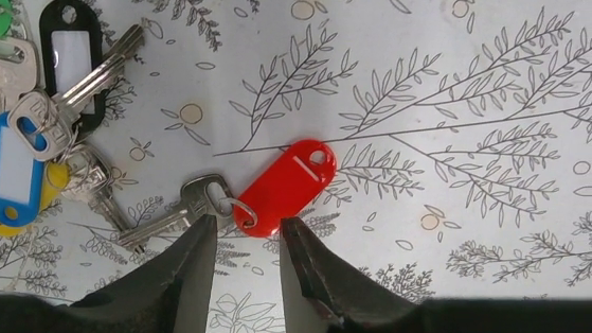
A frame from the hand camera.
To reach the red-tagged key at (301, 174), which way would the small silvery key at (52, 116) need to slide across the image, right or left?
(A) right (B) left

A

Is the red-tagged key at (301, 174) too wide for the fingers, given they open to 4 cm?
(A) Yes (B) No

B

To get the red-tagged key at (301, 174) to the small silvery key at (52, 116), which way does it have to go in the frame: down or up?
(A) up (B) down

A

